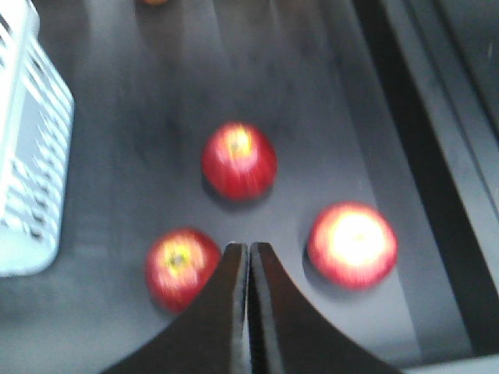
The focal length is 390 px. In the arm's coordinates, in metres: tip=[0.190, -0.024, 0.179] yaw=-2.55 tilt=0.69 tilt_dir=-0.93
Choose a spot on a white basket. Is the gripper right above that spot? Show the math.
White basket: pixel (37, 104)
Where the gripper would land: (255, 292)
Error right in the image: about -0.200 m
Error up in the image: about 0.158 m
Image right, in the arm's axes = (cos(yaw), sin(yaw)) = (cos(-2.55), sin(-2.55)) = (-0.830, -0.558)
Image up, in the arm's axes = (-sin(yaw), cos(yaw)) = (0.558, -0.830)
Move = error right * image right + error up * image up = -0.200 * (-0.830, -0.558) + 0.158 * (0.558, -0.830) = (0.254, -0.020) m
Target = tip + move = (0.190, -0.024) + (0.254, -0.020) = (0.444, -0.044) m
Length of the move = sqrt(0.254^2 + (-0.020)^2) = 0.255 m
Lined up (within 0.02 m)? 0.255 >= 0.02, so no
